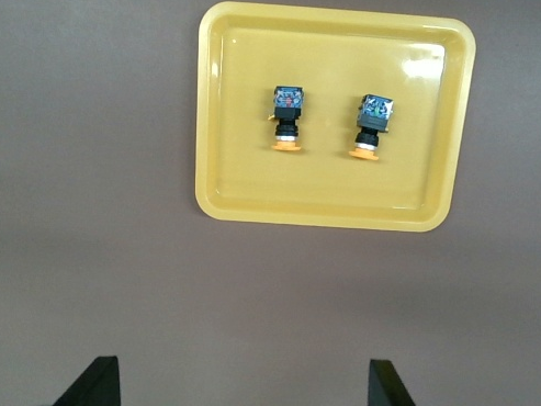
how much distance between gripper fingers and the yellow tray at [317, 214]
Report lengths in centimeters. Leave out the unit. 40.8
